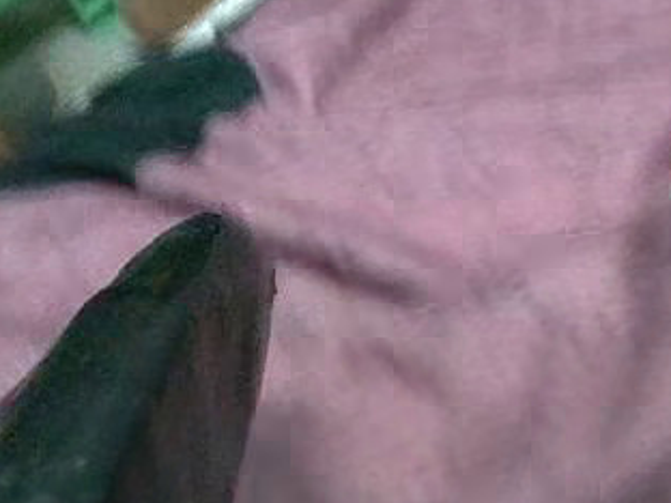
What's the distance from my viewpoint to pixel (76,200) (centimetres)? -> 22.4cm.
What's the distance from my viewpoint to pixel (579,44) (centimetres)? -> 25.3cm.
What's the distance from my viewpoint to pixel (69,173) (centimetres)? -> 23.4cm.
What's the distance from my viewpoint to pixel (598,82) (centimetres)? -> 23.7cm.
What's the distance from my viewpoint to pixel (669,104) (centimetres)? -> 22.4cm.
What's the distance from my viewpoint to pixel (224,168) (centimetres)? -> 22.2cm.
